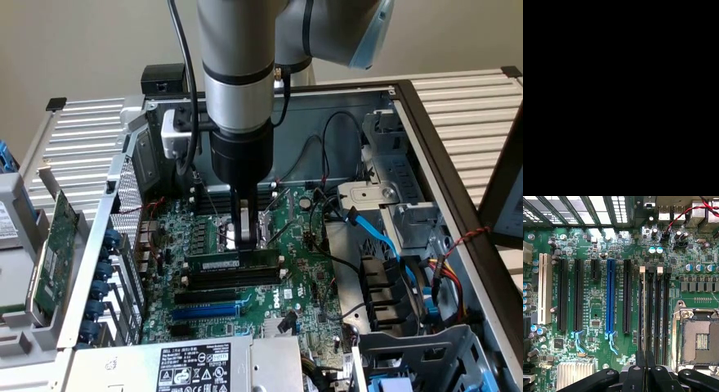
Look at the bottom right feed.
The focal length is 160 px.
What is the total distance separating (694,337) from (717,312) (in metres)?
0.042

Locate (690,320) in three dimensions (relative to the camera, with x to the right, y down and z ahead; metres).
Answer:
(0.087, 0.033, 0.195)

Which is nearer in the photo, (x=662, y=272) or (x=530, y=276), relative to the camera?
(x=662, y=272)

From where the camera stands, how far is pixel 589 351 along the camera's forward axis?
0.208 meters

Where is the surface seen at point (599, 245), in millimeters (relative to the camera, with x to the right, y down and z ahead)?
(-27, -63, 210)

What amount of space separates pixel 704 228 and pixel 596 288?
0.498ft

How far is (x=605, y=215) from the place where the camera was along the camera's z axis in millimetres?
181

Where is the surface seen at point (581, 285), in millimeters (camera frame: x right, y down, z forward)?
(-50, -11, 208)

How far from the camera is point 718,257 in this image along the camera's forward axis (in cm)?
19.5

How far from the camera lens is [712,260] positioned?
196 mm

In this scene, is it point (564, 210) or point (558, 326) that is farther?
point (558, 326)

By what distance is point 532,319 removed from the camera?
21.3 cm

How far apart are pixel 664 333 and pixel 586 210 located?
16.8cm

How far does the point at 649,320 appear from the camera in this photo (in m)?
0.198

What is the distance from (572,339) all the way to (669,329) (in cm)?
12.5

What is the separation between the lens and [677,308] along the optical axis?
0.198 metres

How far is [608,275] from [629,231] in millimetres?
63

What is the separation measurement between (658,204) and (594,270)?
10.8 cm

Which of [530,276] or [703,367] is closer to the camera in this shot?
[703,367]

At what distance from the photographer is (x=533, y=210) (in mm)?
177

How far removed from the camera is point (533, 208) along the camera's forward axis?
0.173m
